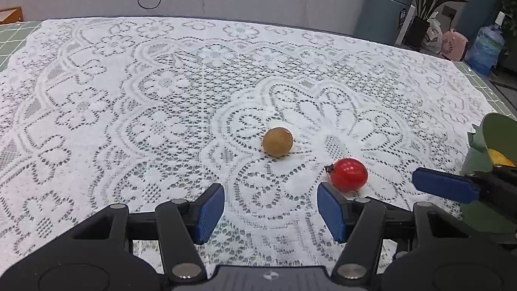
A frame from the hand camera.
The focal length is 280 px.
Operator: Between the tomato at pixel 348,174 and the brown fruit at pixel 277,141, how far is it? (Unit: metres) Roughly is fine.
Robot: 0.07 m
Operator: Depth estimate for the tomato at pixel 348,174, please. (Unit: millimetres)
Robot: 227 mm
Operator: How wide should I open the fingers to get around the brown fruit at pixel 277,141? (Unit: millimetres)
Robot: 28 mm
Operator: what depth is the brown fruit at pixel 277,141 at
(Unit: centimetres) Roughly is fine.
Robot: 25 cm
